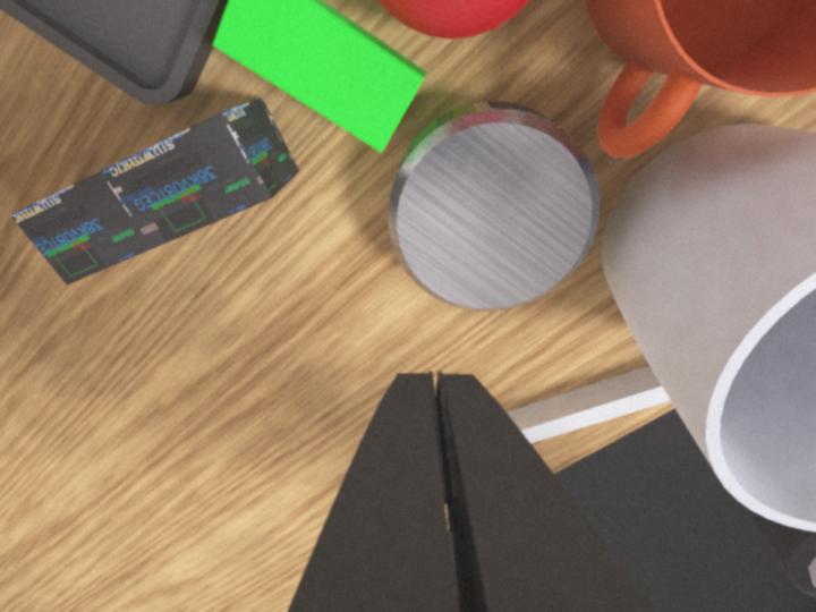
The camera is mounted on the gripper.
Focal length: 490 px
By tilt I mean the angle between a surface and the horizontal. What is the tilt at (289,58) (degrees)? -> 0°.
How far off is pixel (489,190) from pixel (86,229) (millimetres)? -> 161 millimeters.
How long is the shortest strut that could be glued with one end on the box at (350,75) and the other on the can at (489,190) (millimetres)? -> 9 millimeters.
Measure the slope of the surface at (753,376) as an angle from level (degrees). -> 88°.
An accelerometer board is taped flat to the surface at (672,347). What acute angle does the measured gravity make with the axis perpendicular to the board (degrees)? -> 90°.
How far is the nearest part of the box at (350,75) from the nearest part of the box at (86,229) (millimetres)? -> 15 millimeters.
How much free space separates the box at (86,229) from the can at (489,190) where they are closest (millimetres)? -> 44 millimeters.
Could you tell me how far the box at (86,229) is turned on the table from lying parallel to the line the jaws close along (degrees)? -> 25°.
